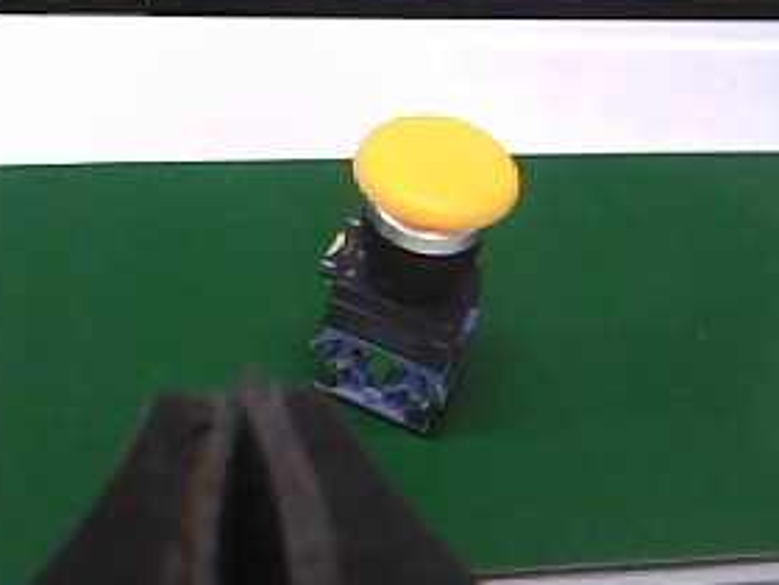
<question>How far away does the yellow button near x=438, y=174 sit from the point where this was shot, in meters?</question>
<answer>Approximately 0.326 m.</answer>
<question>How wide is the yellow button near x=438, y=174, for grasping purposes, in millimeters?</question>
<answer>39 mm, roughly.</answer>
